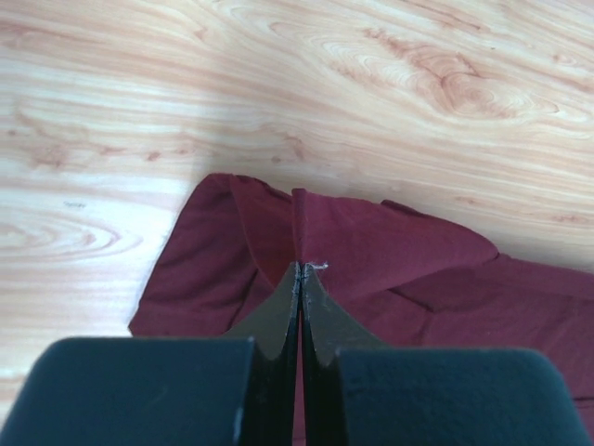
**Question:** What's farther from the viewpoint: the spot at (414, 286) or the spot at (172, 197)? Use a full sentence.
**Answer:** Out of the spot at (414, 286) and the spot at (172, 197), the one further from the camera is the spot at (414, 286).

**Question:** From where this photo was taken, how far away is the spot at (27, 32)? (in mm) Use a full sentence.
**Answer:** The photo places the spot at (27, 32) at a depth of 245 millimeters.

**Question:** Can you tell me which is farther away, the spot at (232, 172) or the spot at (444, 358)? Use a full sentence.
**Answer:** Measured from the camera, the farther of the spot at (232, 172) and the spot at (444, 358) is the spot at (232, 172).

